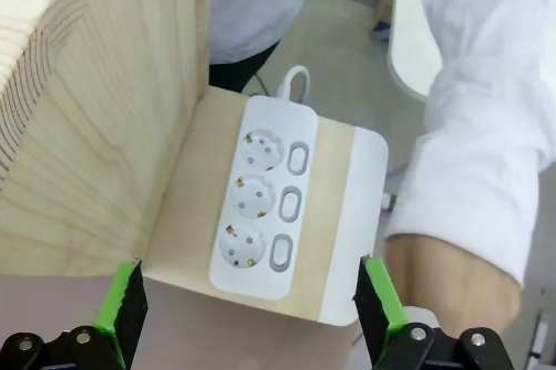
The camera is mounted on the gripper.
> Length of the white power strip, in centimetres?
17.4 centimeters
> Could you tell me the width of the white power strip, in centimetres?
6.7 centimeters
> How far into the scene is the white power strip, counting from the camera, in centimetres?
32.4 centimeters
